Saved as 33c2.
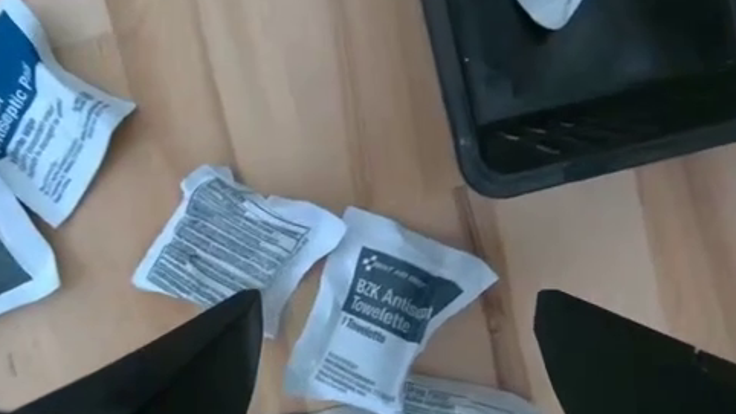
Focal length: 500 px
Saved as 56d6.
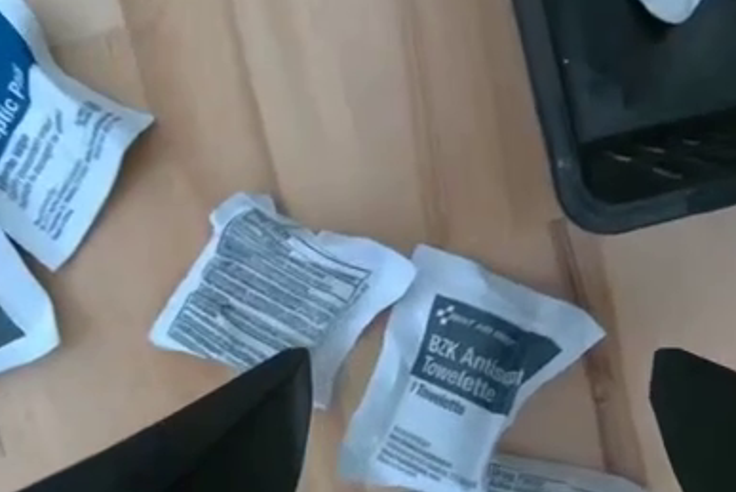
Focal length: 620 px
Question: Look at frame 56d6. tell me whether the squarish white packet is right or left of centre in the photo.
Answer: Left

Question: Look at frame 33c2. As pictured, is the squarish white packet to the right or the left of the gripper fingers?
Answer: Left

